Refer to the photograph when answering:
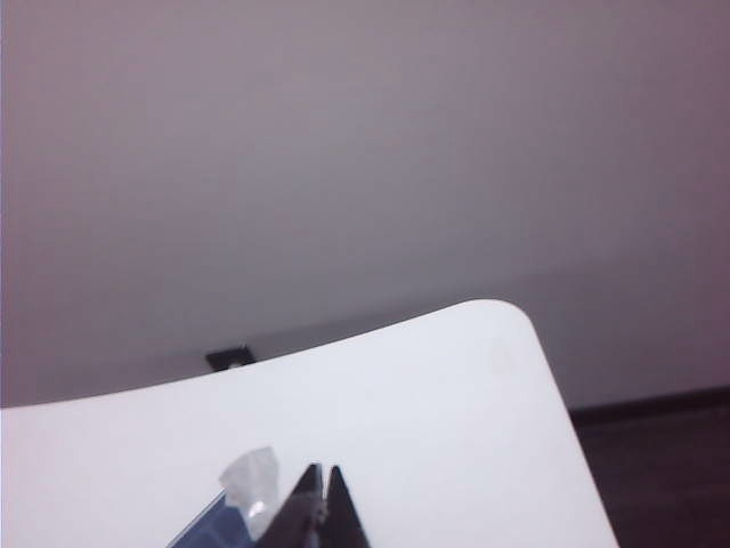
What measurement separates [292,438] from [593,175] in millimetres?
578

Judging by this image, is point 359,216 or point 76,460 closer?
point 76,460

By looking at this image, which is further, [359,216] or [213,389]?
[359,216]

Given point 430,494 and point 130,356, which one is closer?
point 430,494

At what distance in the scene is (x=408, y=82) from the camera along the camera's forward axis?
2.265ft

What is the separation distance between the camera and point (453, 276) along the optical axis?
0.875m

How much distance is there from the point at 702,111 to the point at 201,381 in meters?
0.721

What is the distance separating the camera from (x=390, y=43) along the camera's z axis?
2.177 ft

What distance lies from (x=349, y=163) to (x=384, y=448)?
46.1 cm

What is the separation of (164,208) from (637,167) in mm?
709

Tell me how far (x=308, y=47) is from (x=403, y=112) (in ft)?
0.490

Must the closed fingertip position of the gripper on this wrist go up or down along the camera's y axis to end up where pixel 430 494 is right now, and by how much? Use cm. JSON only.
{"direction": "down", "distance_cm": 12.0}

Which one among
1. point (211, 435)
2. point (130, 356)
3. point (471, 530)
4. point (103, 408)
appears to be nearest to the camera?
point (471, 530)

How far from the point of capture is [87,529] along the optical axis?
423mm

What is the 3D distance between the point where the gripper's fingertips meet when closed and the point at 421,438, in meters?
0.328

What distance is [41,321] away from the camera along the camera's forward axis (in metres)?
0.963

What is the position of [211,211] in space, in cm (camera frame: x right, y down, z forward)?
(-25.0, -9.5, 81.3)

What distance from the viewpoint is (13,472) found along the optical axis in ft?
1.626

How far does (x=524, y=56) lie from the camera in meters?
0.668

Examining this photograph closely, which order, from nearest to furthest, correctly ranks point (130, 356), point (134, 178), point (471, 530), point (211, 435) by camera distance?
point (471, 530) < point (211, 435) < point (134, 178) < point (130, 356)

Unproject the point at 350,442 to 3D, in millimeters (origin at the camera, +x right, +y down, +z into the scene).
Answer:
(-17, 138, 421)

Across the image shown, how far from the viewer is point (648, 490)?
105.4 cm

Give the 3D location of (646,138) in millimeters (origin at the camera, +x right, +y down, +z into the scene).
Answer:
(382, -186, 726)

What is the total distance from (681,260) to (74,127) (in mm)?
948

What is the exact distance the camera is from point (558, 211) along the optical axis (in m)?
0.797

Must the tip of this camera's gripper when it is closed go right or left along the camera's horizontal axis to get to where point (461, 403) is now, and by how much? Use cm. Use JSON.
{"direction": "right", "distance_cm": 8.2}

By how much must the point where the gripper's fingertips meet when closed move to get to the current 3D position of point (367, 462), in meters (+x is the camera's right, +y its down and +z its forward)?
(0.006, 0.110, 0.307)
